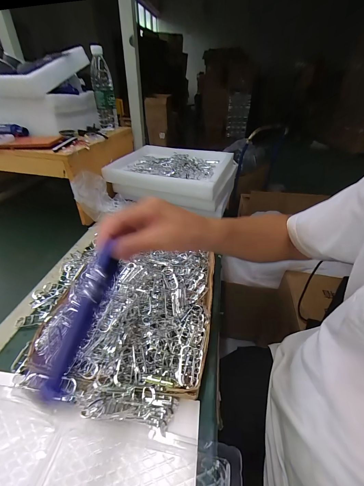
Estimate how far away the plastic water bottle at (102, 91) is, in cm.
77.6
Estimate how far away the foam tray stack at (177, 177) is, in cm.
77.3
